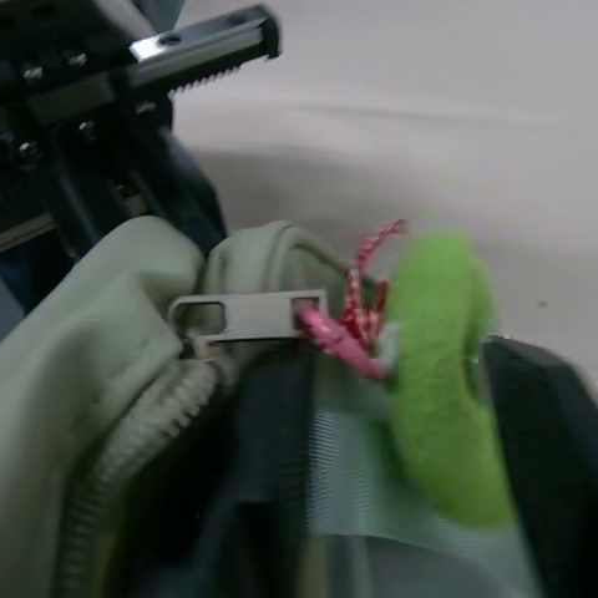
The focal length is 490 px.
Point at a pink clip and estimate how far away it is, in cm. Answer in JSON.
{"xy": [329, 333], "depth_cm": 8.6}
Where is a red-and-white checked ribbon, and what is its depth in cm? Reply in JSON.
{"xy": [363, 320], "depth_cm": 10.0}
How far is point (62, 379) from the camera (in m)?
0.066
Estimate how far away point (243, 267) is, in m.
0.099
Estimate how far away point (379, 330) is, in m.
0.098
